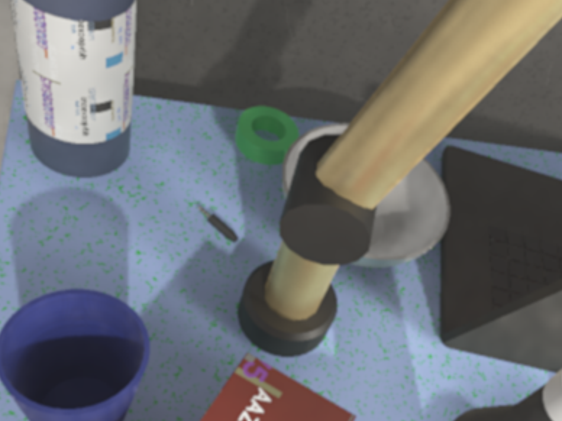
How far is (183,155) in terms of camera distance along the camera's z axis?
1.982 feet

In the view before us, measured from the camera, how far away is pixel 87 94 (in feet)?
1.64

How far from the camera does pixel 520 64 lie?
724mm

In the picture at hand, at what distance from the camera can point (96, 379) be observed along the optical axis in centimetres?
45.6

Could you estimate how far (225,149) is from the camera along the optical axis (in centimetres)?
62.0

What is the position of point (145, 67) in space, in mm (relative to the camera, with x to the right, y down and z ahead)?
(-131, -141, 706)

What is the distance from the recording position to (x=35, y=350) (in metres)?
0.41

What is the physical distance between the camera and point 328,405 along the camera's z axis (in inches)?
14.86

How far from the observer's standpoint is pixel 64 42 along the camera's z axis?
0.46m

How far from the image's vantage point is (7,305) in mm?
483
